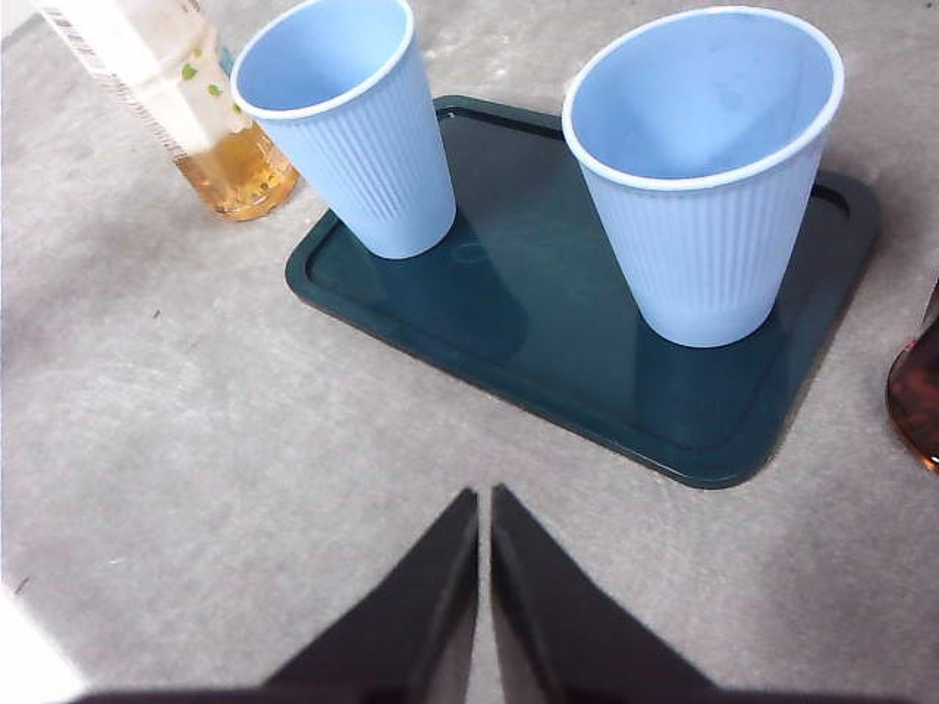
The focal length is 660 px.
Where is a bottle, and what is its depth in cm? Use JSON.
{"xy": [154, 52], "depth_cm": 31.6}
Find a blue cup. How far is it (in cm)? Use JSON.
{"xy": [330, 79], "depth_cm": 32.1}
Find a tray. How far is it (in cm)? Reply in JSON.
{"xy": [520, 307], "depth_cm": 31.6}
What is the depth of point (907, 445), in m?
0.234
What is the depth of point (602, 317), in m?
0.300
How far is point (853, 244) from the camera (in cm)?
28.0
